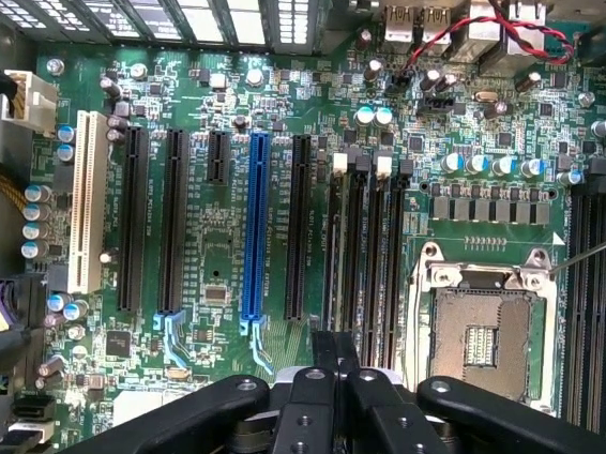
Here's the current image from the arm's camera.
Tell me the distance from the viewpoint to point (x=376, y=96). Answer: 21.4 cm
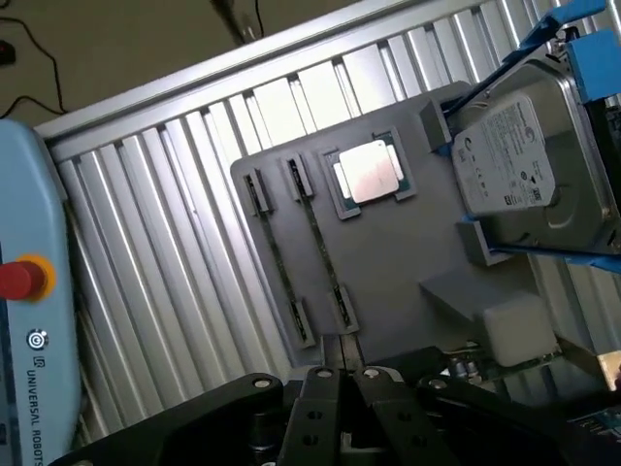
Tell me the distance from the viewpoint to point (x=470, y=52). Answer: 31.3 cm
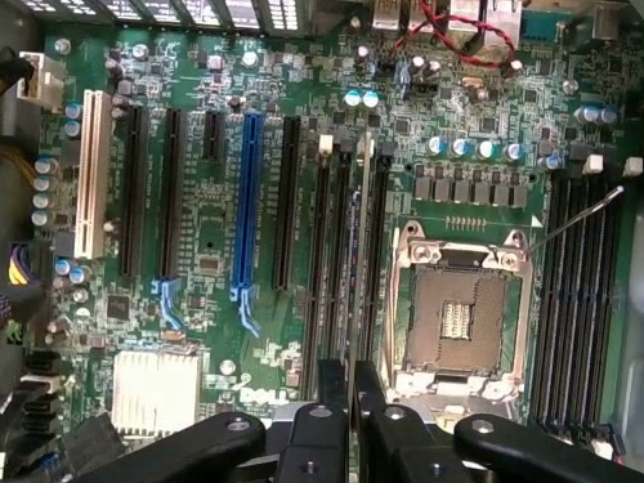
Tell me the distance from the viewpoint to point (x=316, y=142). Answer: 26.9 cm
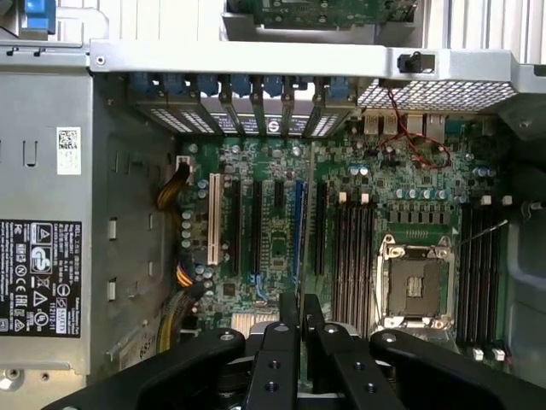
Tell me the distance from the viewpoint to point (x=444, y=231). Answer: 32.8 cm
